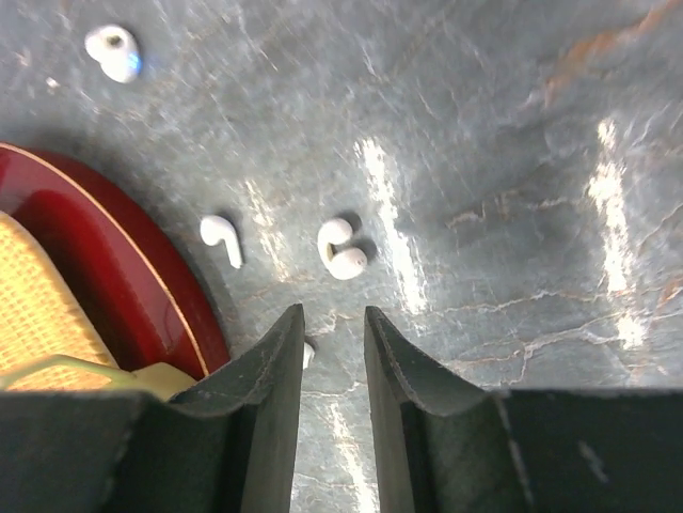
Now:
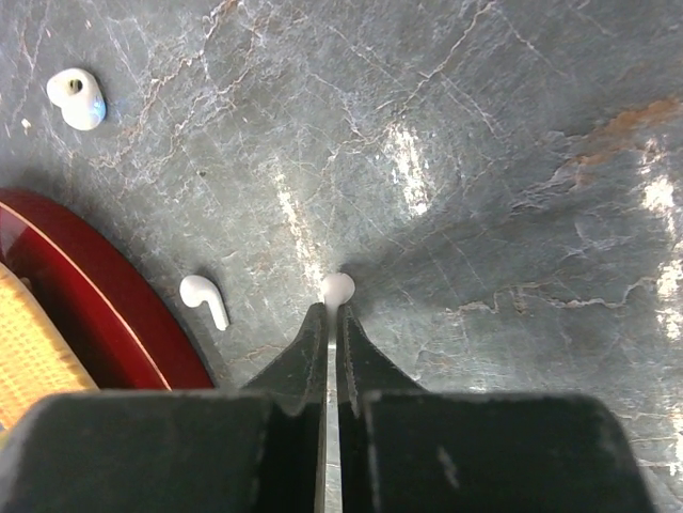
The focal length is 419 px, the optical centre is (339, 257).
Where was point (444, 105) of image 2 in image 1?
[444, 46]
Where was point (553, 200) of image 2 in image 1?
[528, 119]
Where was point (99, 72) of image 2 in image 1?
[137, 30]
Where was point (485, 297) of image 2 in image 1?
[474, 207]
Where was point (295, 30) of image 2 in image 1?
out of view
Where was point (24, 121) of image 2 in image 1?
[50, 81]
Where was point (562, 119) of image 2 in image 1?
[535, 52]
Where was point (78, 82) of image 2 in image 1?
[117, 38]
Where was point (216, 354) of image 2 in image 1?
[226, 296]
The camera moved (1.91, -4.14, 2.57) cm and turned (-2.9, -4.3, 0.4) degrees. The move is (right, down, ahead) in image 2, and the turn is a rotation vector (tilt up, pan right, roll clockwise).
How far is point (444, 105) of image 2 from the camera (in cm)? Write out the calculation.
Match in image 1: (444, 46)
Lens distortion: small
Without the rotation = (444, 46) rotated by (2.9, 4.3, -0.4) degrees = (480, 13)
Disparity in y = 13 − 105 = -92 px
Pixels from centre = 13 − 257 = -244 px
Depth = (focal length × move down − pixels from centre × move ahead) ÷ disparity = (419 × (-4.14) − (-244) × 2.57) ÷ (-92) = (-1734.66 − (-627.08)) ÷ (-92) = -1107.58 ÷ (-92) = 12.0 cm
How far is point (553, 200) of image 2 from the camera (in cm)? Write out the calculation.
Match in image 1: (528, 119)
Lens distortion: small
Without the rotation = (528, 119) rotated by (2.9, 4.3, -0.4) degrees = (570, 88)
Disparity in y = 88 − 200 = -112 px
Pixels from centre = 88 − 257 = -169 px
Depth = (focal length × move down − pixels from centre × move ahead) ÷ disparity = (419 × (-4.14) − (-169) × 2.57) ÷ (-112) = (-1734.66 − (-434.33)) ÷ (-112) = -1300.33 ÷ (-112) = 11.6 cm
